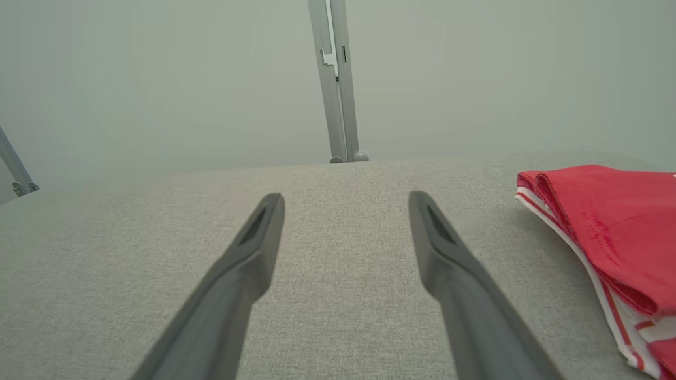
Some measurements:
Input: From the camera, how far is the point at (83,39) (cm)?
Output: Its depth is about 74.2 cm.
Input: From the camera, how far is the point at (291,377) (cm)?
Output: Its depth is about 21.5 cm.
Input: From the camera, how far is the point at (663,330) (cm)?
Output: Its depth is about 18.6 cm.
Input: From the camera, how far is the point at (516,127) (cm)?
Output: Its depth is about 75.9 cm.
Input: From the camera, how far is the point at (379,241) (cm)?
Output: Its depth is about 31.3 cm.
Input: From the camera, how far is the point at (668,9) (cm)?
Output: Its depth is about 60.7 cm.
